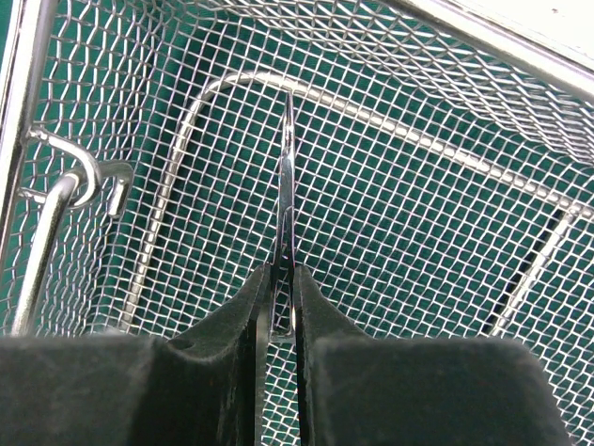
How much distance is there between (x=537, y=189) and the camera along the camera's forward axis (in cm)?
14.0

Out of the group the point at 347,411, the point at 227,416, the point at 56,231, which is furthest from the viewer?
the point at 56,231

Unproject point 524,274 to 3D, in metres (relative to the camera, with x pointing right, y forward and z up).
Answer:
(0.094, 0.150, -0.021)

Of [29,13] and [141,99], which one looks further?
[141,99]

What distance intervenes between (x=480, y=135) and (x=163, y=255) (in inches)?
5.28

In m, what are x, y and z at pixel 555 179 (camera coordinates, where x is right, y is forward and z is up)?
(0.100, 0.139, 0.017)

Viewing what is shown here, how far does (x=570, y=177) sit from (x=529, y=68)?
8.5 centimetres

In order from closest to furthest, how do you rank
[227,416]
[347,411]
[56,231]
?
[347,411] → [227,416] → [56,231]

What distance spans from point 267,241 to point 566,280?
4.91 inches

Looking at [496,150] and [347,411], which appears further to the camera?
[496,150]

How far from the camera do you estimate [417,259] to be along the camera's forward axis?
0.494ft

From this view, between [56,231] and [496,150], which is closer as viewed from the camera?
[56,231]

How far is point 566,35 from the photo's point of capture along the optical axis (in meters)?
0.128

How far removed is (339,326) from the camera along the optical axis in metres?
0.084

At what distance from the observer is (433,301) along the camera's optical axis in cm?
15.4

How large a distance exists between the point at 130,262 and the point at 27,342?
133 millimetres

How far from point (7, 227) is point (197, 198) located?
6.8cm

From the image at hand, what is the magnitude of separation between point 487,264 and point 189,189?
0.125m

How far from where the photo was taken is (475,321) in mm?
157

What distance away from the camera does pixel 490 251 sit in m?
0.148

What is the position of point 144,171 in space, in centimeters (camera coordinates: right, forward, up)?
(-6.0, 14.6, 2.0)

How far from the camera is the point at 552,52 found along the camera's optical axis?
7.5 centimetres

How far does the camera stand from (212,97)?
138 millimetres
